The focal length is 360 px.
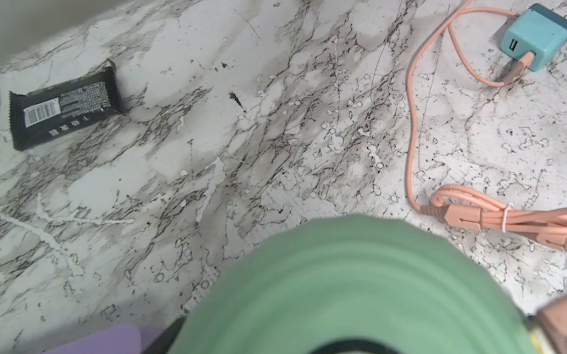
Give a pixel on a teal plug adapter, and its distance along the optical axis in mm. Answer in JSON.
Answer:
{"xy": [534, 39], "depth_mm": 252}

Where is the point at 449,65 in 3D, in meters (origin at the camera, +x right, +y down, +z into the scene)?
(0.143, -0.089, 0.283)

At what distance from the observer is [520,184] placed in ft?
0.766

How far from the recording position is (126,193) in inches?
11.14

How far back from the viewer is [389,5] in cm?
32.2

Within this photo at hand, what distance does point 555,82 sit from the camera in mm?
259

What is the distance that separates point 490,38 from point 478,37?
0.011m

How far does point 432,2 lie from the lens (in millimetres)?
316

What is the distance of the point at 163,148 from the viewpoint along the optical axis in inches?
11.60

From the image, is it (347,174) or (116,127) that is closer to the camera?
(347,174)

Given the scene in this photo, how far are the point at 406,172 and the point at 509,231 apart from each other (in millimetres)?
76

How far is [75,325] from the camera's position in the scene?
25.2 centimetres

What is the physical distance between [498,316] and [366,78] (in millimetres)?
254

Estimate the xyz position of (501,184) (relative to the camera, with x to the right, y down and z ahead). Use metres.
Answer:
(0.155, 0.006, 0.236)

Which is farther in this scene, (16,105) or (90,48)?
(90,48)

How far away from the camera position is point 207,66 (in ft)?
1.060

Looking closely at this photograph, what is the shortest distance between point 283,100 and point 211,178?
80 mm
